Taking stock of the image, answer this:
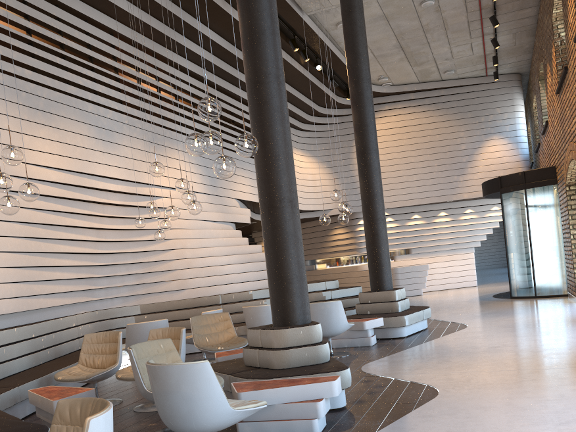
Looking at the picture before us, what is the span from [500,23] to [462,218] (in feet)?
21.3

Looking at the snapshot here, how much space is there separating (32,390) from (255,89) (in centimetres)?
353

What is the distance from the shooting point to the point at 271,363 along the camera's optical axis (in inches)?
202

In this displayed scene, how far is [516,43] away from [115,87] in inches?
403

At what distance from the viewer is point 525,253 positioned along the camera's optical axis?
12.7m

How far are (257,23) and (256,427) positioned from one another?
3.61 meters

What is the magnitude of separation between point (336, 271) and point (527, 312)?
30.6 feet

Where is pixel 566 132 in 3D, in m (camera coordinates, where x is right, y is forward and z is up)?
(4.82, 10.21, 1.43)

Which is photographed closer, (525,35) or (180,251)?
(180,251)

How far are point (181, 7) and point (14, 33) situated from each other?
333 cm

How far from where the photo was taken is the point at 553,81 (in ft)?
37.3

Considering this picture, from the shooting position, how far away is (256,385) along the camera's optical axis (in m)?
4.41

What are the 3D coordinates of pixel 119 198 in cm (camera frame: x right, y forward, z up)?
(-261, 910, 25)

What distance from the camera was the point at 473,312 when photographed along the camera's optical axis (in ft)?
36.2

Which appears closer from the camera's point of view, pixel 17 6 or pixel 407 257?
pixel 17 6

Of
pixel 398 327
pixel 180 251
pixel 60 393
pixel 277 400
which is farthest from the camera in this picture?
pixel 180 251

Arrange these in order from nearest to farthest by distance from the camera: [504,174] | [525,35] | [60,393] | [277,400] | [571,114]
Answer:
[277,400], [60,393], [571,114], [525,35], [504,174]

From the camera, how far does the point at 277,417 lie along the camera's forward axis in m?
4.20

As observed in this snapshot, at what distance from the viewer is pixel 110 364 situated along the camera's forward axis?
6.28m

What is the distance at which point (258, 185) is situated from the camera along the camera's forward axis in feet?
18.2

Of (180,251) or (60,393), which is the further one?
(180,251)

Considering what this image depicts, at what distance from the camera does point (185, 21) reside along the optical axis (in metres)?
10.3

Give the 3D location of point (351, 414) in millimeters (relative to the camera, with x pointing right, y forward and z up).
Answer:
(521, 4608, -1626)
